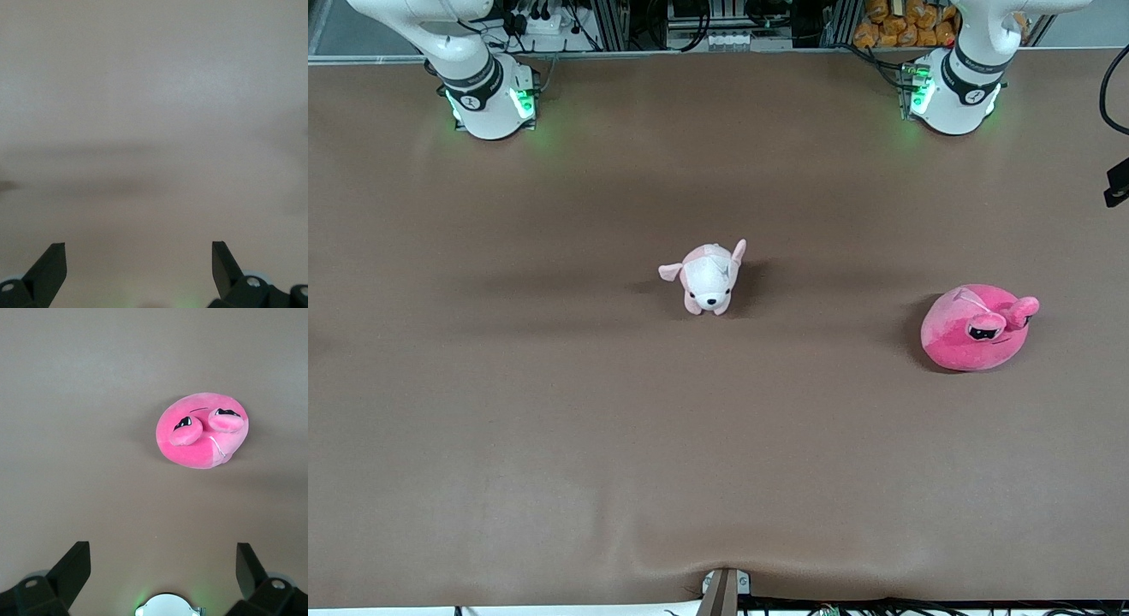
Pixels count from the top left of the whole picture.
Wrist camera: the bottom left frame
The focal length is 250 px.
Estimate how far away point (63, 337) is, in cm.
53.7
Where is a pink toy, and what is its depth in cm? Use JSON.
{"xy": [203, 430], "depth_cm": 43.1}
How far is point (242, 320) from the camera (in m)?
0.514
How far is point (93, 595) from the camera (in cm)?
68.8
